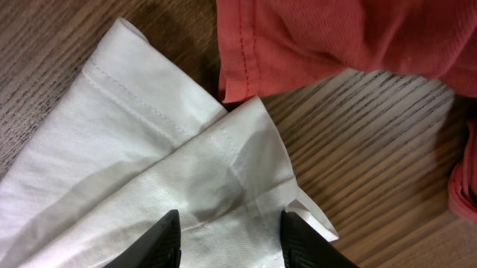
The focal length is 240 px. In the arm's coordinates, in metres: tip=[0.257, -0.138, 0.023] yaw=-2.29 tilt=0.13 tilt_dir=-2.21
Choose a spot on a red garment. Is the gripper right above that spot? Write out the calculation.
Red garment: pixel (336, 37)
Where the gripper would land: (230, 190)
Gap right in the picture ≈ 0.031 m
Gap up in the picture ≈ 0.067 m
Picture right, in the arm's axes = (cos(yaw), sin(yaw)) = (cos(-2.29), sin(-2.29)) = (-0.659, -0.752)
Picture up, in the arm's axes = (-sin(yaw), cos(yaw)) = (0.752, -0.659)
Move = gap right × picture right + gap up × picture up = 0.031 × (-0.659, -0.752) + 0.067 × (0.752, -0.659) = (0.030, -0.067) m
Target = tip + move = (0.257, -0.138) + (0.030, -0.067) = (0.287, -0.205) m
Distance to move = √(0.030² + (-0.067)²) = 0.073 m
Lined up (within 0.02 m)? 0.073 ≥ 0.02, so no
